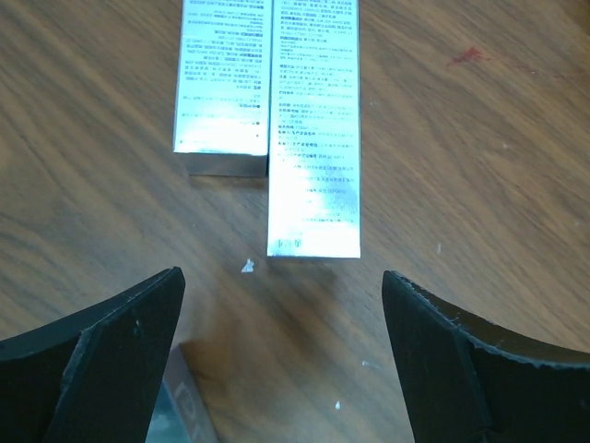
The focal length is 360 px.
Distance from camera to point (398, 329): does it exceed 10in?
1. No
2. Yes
1
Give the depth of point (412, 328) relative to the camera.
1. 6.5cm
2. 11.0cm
2
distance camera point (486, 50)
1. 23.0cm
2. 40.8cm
1
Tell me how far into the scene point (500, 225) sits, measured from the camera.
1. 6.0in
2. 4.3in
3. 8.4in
3
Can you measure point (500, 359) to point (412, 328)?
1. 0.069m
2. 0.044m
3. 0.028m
2
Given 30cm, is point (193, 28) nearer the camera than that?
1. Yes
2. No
1
